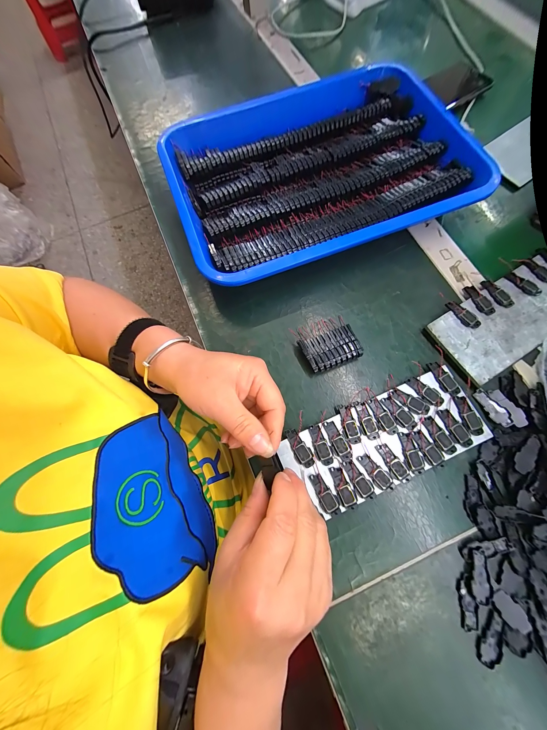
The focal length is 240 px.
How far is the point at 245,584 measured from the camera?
0.433ft

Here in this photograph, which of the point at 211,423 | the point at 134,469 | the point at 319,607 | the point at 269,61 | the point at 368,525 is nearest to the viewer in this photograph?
the point at 319,607

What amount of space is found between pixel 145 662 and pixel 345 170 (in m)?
0.491

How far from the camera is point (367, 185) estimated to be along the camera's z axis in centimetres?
29.4

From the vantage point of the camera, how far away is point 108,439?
7.11 inches

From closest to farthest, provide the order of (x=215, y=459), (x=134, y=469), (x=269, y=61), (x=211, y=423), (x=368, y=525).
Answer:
(x=134, y=469)
(x=368, y=525)
(x=215, y=459)
(x=211, y=423)
(x=269, y=61)

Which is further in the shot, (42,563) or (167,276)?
(167,276)

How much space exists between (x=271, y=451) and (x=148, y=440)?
10.6cm

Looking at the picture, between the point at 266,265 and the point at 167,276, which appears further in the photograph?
the point at 167,276

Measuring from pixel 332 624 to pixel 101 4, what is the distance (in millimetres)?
1094

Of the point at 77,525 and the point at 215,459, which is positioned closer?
the point at 77,525

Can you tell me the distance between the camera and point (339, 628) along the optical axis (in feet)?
0.660

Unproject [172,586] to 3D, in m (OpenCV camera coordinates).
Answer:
(-0.071, 0.157, 0.169)

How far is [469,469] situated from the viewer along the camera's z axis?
22.9cm

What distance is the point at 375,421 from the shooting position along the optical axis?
9.33 inches

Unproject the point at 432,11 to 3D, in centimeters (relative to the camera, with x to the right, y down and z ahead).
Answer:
(30.0, -66.7, 45.1)

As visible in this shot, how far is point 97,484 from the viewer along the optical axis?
172 millimetres

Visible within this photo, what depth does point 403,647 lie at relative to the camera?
0.636 ft

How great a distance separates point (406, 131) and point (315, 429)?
0.410m

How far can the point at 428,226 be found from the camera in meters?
0.309

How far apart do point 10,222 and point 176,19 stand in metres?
1.432

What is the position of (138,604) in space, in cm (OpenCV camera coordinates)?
(-8.5, 15.1, 15.1)

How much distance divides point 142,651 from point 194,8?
962mm
